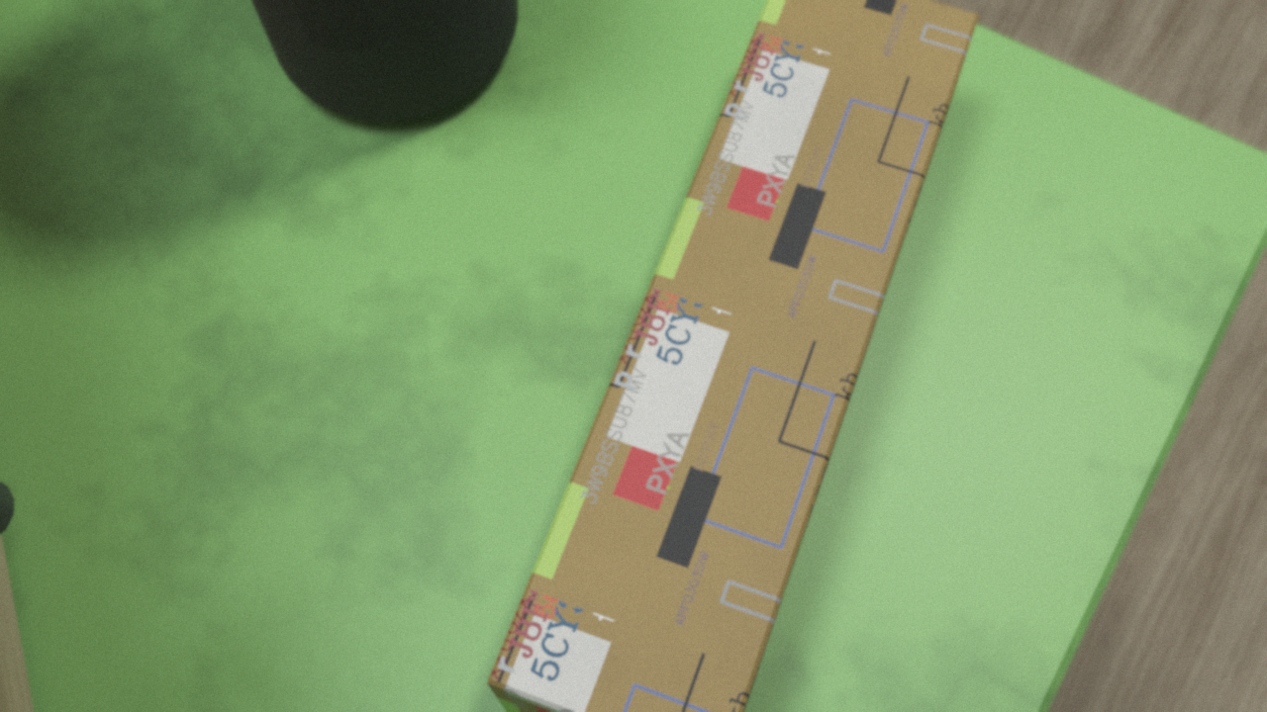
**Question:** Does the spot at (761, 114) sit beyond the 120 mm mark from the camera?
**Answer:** yes

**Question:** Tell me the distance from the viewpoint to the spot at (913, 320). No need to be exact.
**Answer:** about 326 mm

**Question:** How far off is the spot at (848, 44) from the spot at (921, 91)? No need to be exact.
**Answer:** about 19 mm

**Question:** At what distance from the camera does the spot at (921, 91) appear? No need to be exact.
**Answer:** about 307 mm

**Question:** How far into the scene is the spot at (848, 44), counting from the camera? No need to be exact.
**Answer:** about 312 mm

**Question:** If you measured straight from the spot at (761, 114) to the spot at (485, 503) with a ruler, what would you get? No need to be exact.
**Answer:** about 104 mm

